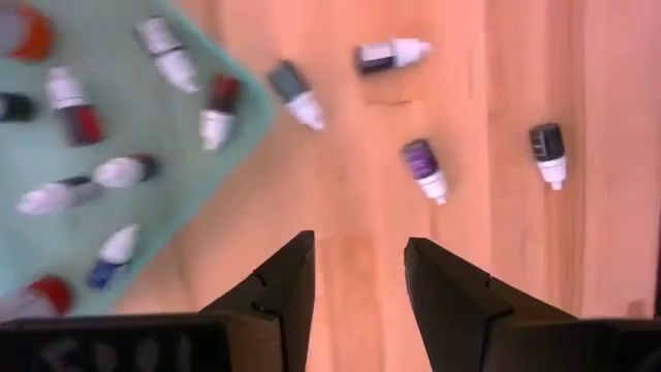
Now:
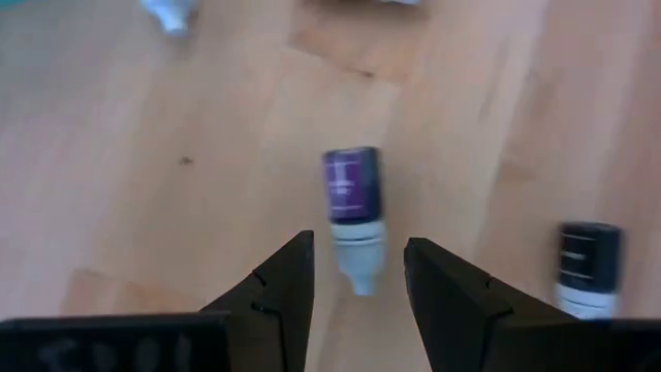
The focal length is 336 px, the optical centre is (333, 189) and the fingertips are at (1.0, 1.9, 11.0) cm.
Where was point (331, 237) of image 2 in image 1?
[417, 184]
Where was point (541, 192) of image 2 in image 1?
[514, 119]
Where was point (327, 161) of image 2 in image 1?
[406, 154]
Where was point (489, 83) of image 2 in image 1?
[467, 75]
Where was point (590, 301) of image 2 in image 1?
[552, 164]
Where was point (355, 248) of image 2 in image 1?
[432, 186]
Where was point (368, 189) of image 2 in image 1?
[429, 160]
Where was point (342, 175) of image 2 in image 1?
[417, 158]
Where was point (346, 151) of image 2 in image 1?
[412, 146]
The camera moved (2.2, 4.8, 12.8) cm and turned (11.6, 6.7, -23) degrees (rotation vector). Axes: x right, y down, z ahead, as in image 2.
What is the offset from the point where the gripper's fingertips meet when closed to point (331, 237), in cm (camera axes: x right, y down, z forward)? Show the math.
In image 1: (417, 184)
Lens distortion: small
Corrected for the turn = (417, 184) rotated by (-11.6, -6.7, 23) degrees = (361, 276)
Shift in y = 276 - 237 = 39 px
Pixels from centre = 276 - 189 = 87 px
Depth = (focal length * move down - pixels from centre * move ahead) / shift = (336 * 4.8 - 87 * 12.8) / 39 = (1612.8 - 1113.6) / 39 = 499.2 / 39 = 12.8 cm
Right of the camera = (x - centre x) * depth / focal length = (331 - 333) * 12.8 / 336 = -0.1 cm
Down from the camera = (y - centre y) * depth / focal length = (237 - 189) * 12.8 / 336 = 1.8 cm
From the fingertips = (right, down, depth) - fingertips = (-0.1, 1.8, 12.8) - (1.0, 1.9, 11.0) = (-1.1, -0.1, 1.8) cm
If I closed now, would that point be between the fingertips? no
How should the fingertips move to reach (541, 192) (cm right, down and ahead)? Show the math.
In image 1: (514, 119)
Lens distortion: small
Corrected for the turn = (514, 119) rotated by (-11.6, -6.7, 23) degrees = (466, 252)
Shift in x = 466 - 541 = -75 px
Pixels from centre = 466 - 333 = 133 px
Depth = (focal length * move right - pixels from centre * move ahead) / shift = (336 * 2.2 - 133 * 12.8) / (-75) = (739.2 - 1702.4) / (-75) = -963.2 / (-75) = 12.8 cm
Right of the camera = (x - centre x) * depth / focal length = (541 - 333) * 12.8 / 336 = 7.9 cm
Down from the camera = (y - centre y) * depth / focal length = (192 - 189) * 12.8 / 336 = 0.1 cm
From the fingertips = (right, down, depth) - fingertips = (7.9, 0.1, 12.8) - (1.0, 1.9, 11.0) = (6.9, -1.8, 1.8) cm
If I closed now, would that point be between the fingertips? no
